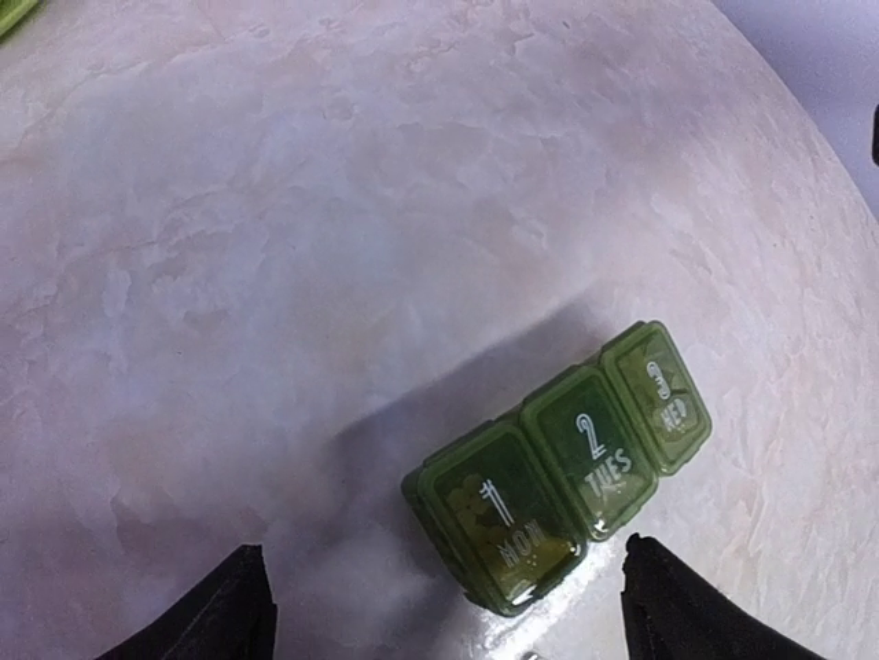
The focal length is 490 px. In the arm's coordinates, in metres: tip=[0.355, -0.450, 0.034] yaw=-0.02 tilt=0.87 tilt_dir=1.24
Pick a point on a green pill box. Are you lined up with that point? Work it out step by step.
Green pill box: pixel (511, 502)
Going straight down, the gripper lands at: (431, 565)
Error right in the picture ≈ 0.015 m
Error up in the picture ≈ 0.014 m
Picture right, in the arm's axes = (cos(yaw), sin(yaw)) = (cos(-0.02), sin(-0.02)) = (1.000, -0.020)
Picture up, in the arm's axes = (-sin(yaw), cos(yaw)) = (0.020, 1.000)
Move = error right * picture right + error up * picture up = 0.015 * (1.000, -0.020) + 0.014 * (0.020, 1.000) = (0.015, 0.014) m
Goal = tip + move = (0.355, -0.450) + (0.015, 0.014) = (0.370, -0.436) m
Length of the move = sqrt(0.015^2 + 0.014^2) = 0.021 m
Lined up (within 0.02 m)? 0.021 >= 0.02, so no
